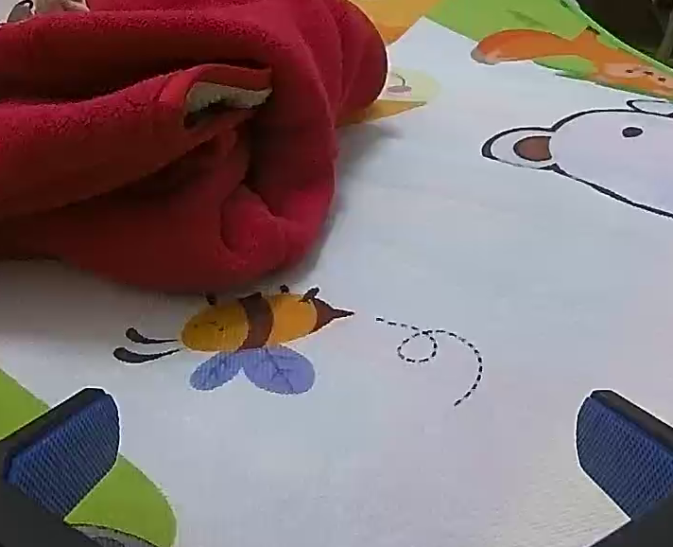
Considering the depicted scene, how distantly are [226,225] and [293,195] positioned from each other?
45mm

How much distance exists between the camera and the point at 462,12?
0.73 meters

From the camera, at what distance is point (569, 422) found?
0.20 metres

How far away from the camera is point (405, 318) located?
0.24 m

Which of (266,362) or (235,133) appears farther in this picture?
(235,133)

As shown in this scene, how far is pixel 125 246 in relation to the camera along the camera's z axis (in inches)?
10.02

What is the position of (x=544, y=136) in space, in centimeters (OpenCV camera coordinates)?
(12.4, -8.1, 40.2)

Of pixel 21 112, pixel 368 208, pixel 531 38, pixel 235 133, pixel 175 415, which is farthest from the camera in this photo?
pixel 531 38

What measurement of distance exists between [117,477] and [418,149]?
0.867ft

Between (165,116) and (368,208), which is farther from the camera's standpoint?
(368,208)

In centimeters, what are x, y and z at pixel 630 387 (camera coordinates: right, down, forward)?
(9.2, 3.6, 20.6)

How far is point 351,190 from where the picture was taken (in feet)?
1.12

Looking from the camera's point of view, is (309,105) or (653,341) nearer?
(653,341)

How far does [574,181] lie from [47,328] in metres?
0.25

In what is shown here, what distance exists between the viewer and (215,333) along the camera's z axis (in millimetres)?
241

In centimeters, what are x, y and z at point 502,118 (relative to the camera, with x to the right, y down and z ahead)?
(10.6, -9.8, 43.4)

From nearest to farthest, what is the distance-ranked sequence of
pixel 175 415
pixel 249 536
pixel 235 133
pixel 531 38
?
pixel 249 536 → pixel 175 415 → pixel 235 133 → pixel 531 38

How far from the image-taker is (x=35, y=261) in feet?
0.95

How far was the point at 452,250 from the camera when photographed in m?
0.28

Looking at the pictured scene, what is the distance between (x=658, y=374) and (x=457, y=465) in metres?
0.08

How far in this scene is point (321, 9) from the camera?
0.35 meters

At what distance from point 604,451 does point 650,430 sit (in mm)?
15
